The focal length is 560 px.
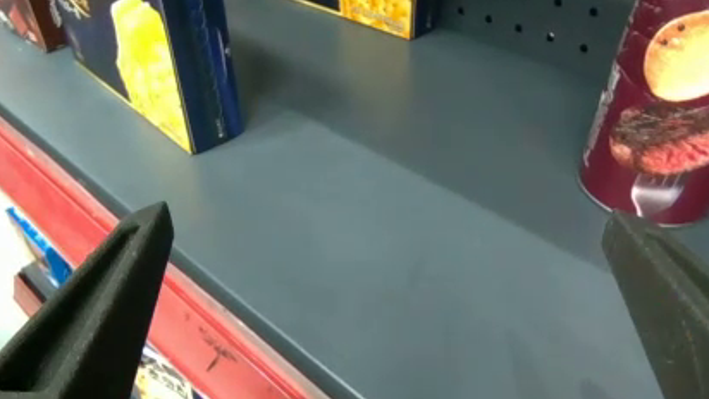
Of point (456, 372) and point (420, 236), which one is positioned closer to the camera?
point (456, 372)

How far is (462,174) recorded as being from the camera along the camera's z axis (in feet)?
1.070

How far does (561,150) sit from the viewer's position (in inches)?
13.54

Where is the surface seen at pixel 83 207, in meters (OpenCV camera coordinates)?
(-0.154, 0.005, 0.320)

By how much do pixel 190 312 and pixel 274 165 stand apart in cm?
10.4

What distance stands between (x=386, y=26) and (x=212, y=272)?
27.9 centimetres

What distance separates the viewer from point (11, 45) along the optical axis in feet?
1.471

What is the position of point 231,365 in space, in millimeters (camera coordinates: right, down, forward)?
(-56, 76, 251)

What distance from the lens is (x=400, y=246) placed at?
28.3cm

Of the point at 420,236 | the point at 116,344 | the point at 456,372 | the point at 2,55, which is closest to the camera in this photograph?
the point at 116,344

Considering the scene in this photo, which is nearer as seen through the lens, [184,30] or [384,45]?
[184,30]

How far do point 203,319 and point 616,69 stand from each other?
9.27 inches

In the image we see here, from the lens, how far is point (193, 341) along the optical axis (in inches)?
10.58

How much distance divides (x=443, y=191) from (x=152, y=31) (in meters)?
0.177

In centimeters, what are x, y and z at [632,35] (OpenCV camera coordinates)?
(13.2, -7.8, 27.3)

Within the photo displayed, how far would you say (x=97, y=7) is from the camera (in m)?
0.347

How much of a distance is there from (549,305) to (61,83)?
356 millimetres

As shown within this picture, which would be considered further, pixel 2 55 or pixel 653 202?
pixel 2 55

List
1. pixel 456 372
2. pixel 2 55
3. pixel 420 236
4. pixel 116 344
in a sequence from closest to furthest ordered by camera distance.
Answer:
1. pixel 116 344
2. pixel 456 372
3. pixel 420 236
4. pixel 2 55

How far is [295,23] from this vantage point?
0.476 metres

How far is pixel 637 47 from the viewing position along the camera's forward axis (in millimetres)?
270

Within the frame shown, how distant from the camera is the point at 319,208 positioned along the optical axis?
11.95 inches

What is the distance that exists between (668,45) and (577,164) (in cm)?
9.1
